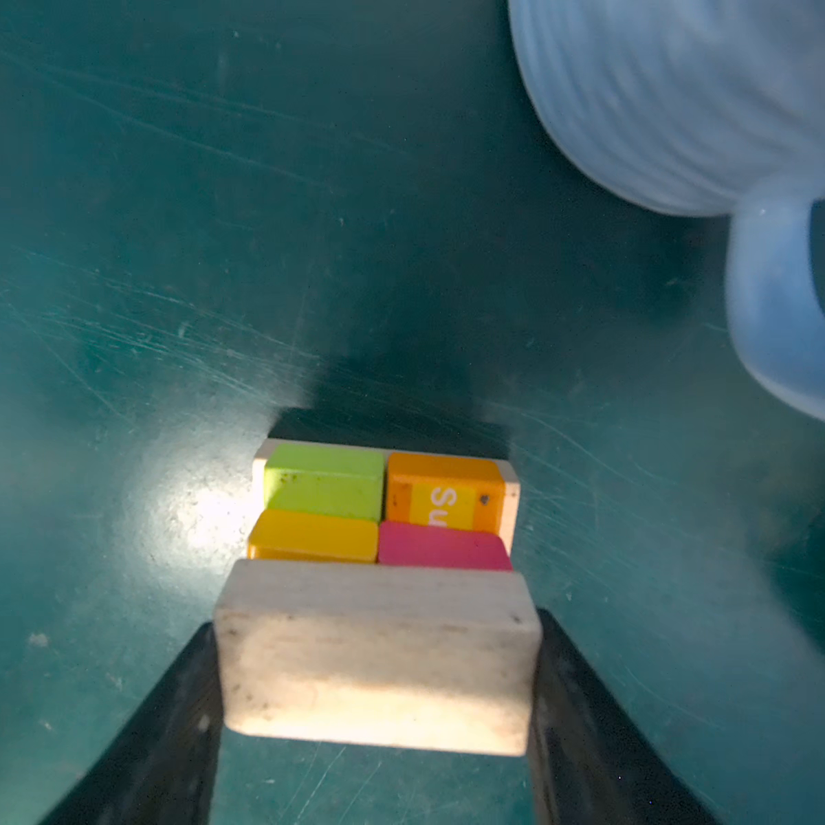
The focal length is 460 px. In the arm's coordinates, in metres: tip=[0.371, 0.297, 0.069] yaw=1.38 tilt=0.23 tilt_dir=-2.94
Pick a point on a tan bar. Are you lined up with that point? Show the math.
Tan bar: pixel (375, 671)
Where the gripper would land: (351, 642)
Offset right in the image ≈ 0.005 m
Offset up in the image ≈ 0.002 m
Image right, in the arm's axes = (cos(yaw), sin(yaw)) = (cos(1.38), sin(1.38)) = (0.190, 0.982)
Image up, in the arm's axes = (-sin(yaw), cos(yaw)) = (-0.982, 0.190)
Move = offset right × image right + offset up × image up = 0.005 × (0.190, 0.982) + 0.002 × (-0.982, 0.190) = (-0.001, 0.005) m
Target = tip + move = (0.371, 0.297) + (-0.001, 0.005) = (0.370, 0.302) m
Length of the move = √((-0.001)² + 0.005²) = 0.005 m
Lined up (within 0.02 m)? 0.005 < 0.02, so yes
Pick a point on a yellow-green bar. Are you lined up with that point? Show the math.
Yellow-green bar: pixel (325, 482)
Where the gripper would land: (351, 642)
Offset right in the image ≈ -0.009 m
Offset up in the image ≈ 0.021 m
Image right, in the arm's axes = (cos(yaw), sin(yaw)) = (cos(1.38), sin(1.38)) = (0.190, 0.982)
Image up, in the arm's axes = (-sin(yaw), cos(yaw)) = (-0.982, 0.190)
Move = offset right × image right + offset up × image up = -0.009 × (0.190, 0.982) + 0.021 × (-0.982, 0.190) = (-0.022, -0.005) m
Target = tip + move = (0.371, 0.297) + (-0.022, -0.005) = (0.349, 0.292) m
Length of the move = √((-0.022)² + (-0.005)²) = 0.023 m
Lined up (within 0.02 m)? 0.023 ≥ 0.02, so no
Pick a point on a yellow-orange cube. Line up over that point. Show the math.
Yellow-orange cube: pixel (311, 535)
Where the gripper would land: (351, 642)
Offset right in the image ≈ -0.011 m
Offset up in the image ≈ 0.012 m
Image right, in the arm's axes = (cos(yaw), sin(yaw)) = (cos(1.38), sin(1.38)) = (0.190, 0.982)
Image up, in the arm's axes = (-sin(yaw), cos(yaw)) = (-0.982, 0.190)
Move = offset right × image right + offset up × image up = -0.011 × (0.190, 0.982) + 0.012 × (-0.982, 0.190) = (-0.014, -0.009) m
Target = tip + move = (0.371, 0.297) + (-0.014, -0.009) = (0.357, 0.288) m
Length of the move = √((-0.014)² + (-0.009)²) = 0.017 m
Already lined up (within 0.02 m)? 0.017 < 0.02, so yes
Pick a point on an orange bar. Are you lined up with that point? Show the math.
Orange bar: pixel (445, 492)
Where the gripper would land: (351, 642)
Offset right in the image ≈ 0.021 m
Offset up in the image ≈ 0.019 m
Image right, in the arm's axes = (cos(yaw), sin(yaw)) = (cos(1.38), sin(1.38)) = (0.190, 0.982)
Image up, in the arm's axes = (-sin(yaw), cos(yaw)) = (-0.982, 0.190)
Move = offset right × image right + offset up × image up = 0.021 × (0.190, 0.982) + 0.019 × (-0.982, 0.190) = (-0.015, 0.024) m
Target = tip + move = (0.371, 0.297) + (-0.015, 0.024) = (0.356, 0.321) m
Length of the move = √((-0.015)² + 0.024²) = 0.028 m
Lined up (within 0.02 m)? 0.028 ≥ 0.02, so no
